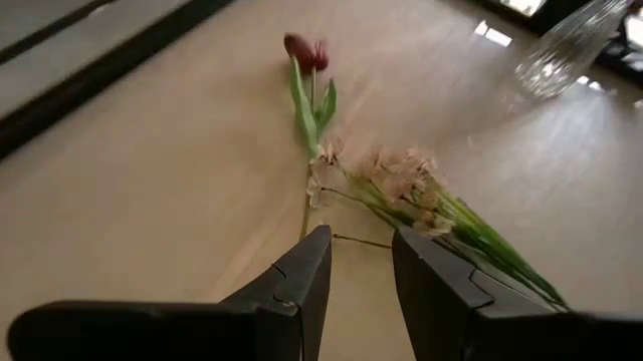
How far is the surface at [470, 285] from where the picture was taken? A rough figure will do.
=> The camera is 7 cm from the surface at [470, 285].
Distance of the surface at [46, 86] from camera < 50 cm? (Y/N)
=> Y
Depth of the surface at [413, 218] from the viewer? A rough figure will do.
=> About 28 cm.
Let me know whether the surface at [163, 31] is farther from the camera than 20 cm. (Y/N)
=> Y
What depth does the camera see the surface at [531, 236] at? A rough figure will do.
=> It's roughly 31 cm from the lens.
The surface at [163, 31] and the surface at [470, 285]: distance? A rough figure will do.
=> It's about 39 cm.
